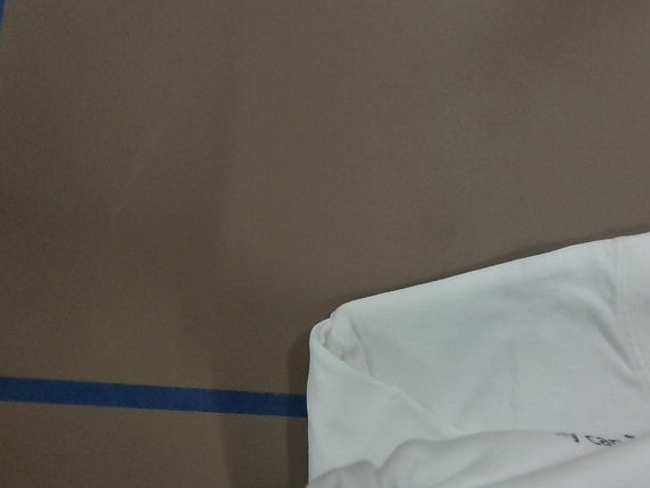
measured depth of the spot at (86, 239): 23 centimeters
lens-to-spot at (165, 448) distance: 23 centimeters
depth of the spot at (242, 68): 25 centimeters
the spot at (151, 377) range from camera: 23 centimeters
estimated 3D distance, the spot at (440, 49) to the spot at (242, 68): 10 centimeters
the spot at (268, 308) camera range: 24 centimeters
